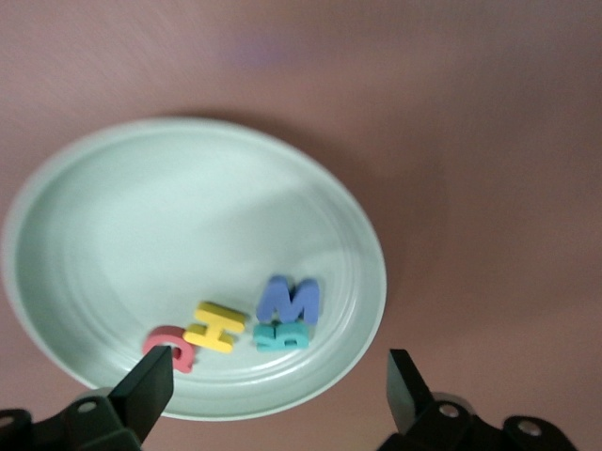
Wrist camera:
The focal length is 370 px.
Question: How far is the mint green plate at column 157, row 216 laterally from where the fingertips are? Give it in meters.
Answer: left by 0.070

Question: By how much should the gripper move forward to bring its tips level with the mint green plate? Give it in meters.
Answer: 0.041

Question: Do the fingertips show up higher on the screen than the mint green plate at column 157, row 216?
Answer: no

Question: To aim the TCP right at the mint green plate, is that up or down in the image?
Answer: up

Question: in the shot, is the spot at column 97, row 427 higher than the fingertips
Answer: no

